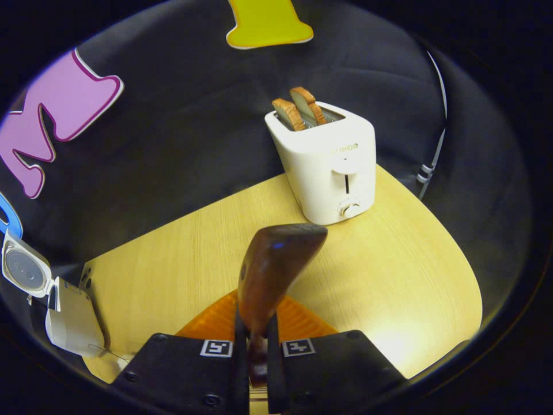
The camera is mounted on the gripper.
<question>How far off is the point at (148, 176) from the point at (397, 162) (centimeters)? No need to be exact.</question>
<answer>I get 61 centimetres.</answer>
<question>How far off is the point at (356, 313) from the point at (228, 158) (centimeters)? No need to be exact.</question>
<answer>I get 37 centimetres.</answer>
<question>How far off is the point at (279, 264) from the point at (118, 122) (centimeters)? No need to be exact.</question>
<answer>I get 32 centimetres.</answer>
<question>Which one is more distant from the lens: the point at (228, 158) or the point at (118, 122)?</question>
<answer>The more distant is the point at (228, 158).</answer>
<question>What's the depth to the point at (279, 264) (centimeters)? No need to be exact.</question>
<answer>7 centimetres from the camera.</answer>
